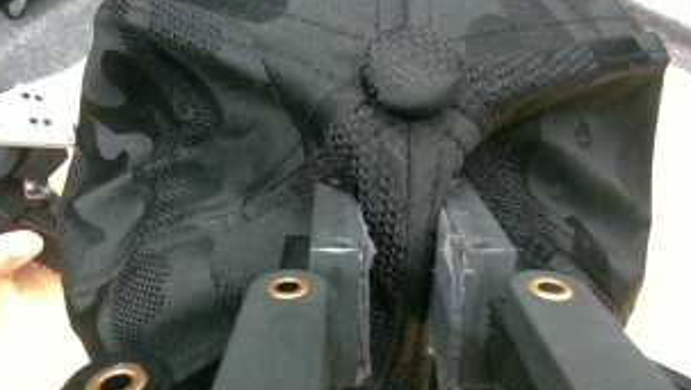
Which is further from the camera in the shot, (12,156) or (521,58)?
(12,156)

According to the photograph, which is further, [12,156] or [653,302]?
[653,302]

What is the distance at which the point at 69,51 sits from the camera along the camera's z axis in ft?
4.410

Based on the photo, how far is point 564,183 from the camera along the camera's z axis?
4.87 inches

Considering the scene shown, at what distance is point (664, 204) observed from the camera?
0.379 m

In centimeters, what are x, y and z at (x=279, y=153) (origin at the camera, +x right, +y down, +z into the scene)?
(-1.5, -0.9, 11.3)

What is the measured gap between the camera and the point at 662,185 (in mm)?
387

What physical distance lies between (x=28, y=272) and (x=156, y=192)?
1.053 ft

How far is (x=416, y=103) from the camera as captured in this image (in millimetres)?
92

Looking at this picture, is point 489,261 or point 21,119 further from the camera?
point 21,119

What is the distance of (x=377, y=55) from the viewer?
0.097m

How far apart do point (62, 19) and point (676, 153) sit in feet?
5.082

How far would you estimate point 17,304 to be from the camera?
1.207 feet

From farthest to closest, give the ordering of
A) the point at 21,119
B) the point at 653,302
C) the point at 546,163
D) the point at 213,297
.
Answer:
the point at 653,302 > the point at 21,119 > the point at 546,163 > the point at 213,297

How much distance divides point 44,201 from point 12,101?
6.6cm

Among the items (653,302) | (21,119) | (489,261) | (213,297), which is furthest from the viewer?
(653,302)

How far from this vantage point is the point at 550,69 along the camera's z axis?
0.105m

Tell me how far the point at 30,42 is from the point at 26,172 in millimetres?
1326

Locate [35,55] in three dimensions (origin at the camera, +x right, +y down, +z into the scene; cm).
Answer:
(-84.8, -38.1, 133.5)

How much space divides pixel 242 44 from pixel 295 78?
0.016 metres

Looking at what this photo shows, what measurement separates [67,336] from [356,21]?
13.58 inches

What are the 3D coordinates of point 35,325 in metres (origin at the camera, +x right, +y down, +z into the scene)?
(-0.225, 0.094, 0.360)

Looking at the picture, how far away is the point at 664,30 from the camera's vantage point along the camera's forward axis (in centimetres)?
126.8
